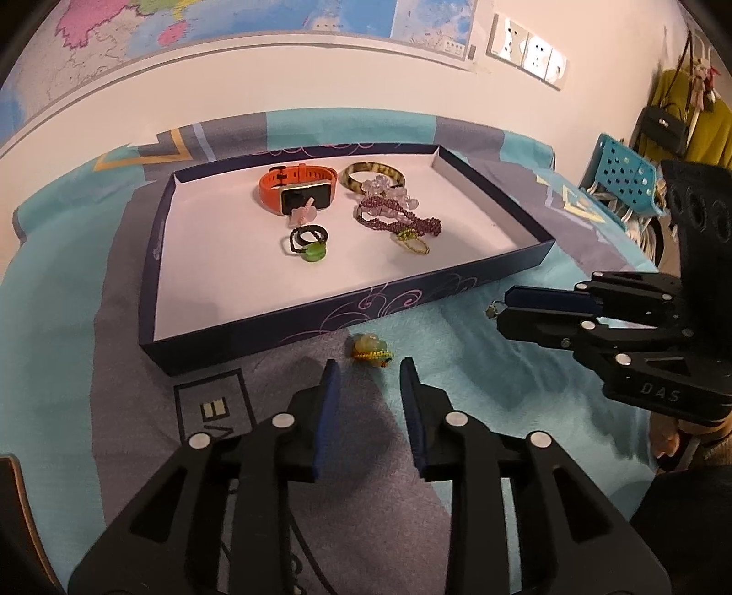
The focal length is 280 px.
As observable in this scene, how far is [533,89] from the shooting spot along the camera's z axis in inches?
14.91

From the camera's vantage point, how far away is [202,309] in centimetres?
14.5

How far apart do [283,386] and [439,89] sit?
0.449 m

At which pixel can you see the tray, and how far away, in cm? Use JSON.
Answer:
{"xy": [330, 311], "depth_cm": 13.5}

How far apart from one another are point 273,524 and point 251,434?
0.105ft

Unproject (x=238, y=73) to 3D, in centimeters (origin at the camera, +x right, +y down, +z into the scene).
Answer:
(-15.5, -26.4, 23.0)

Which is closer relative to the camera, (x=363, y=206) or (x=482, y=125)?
(x=363, y=206)

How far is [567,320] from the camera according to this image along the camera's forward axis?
11.4cm

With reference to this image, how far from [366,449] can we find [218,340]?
84mm

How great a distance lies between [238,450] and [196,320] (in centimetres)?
10.0

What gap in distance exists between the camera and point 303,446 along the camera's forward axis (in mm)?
70

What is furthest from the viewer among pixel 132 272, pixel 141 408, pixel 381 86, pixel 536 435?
pixel 381 86

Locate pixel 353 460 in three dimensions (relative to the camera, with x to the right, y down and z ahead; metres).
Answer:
(-0.007, 0.074, 0.111)

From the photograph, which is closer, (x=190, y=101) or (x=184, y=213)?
(x=184, y=213)

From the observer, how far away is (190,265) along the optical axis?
164 mm

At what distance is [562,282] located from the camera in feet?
0.706

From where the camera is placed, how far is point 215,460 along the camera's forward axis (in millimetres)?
60

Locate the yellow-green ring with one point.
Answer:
[369, 349]

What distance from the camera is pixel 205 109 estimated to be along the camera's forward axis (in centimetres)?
24.4
